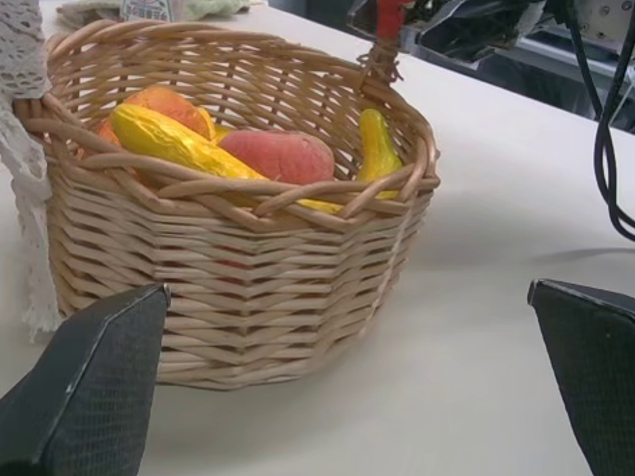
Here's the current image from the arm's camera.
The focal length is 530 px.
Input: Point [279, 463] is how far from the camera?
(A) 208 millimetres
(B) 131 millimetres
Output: (A)
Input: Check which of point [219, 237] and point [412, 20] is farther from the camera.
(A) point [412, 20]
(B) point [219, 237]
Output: (A)
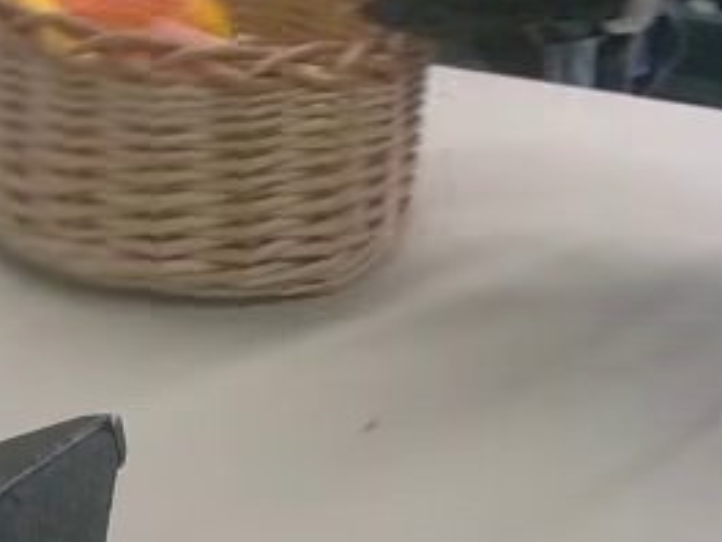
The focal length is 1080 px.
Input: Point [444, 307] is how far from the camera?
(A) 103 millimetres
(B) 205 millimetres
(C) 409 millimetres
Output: (C)
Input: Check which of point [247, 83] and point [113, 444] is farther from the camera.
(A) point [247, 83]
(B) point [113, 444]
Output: (A)
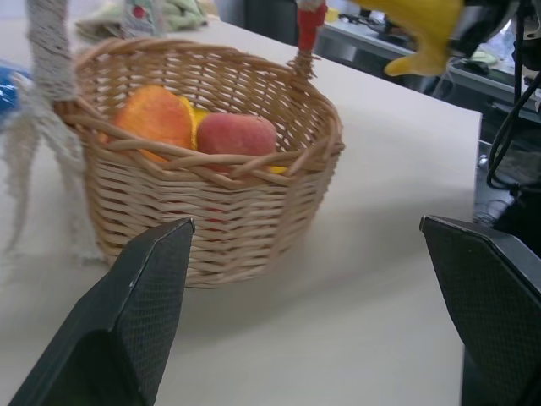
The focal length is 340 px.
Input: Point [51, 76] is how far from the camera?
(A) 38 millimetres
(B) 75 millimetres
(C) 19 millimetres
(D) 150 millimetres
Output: (D)
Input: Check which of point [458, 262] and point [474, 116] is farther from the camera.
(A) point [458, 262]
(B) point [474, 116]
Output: (B)
